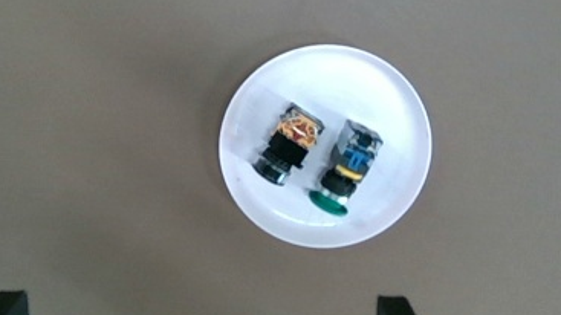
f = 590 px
### Check whether the small white plate @ column 340, row 83 sits less than 50 centimetres away from the jaw tips. True or false?
true

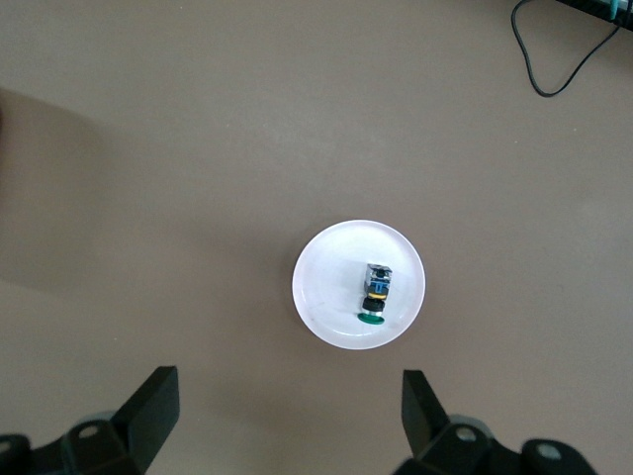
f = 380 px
### Check whether the small white plate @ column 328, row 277 sits less than 20 centimetres away from the jaw tips. True or false?
false

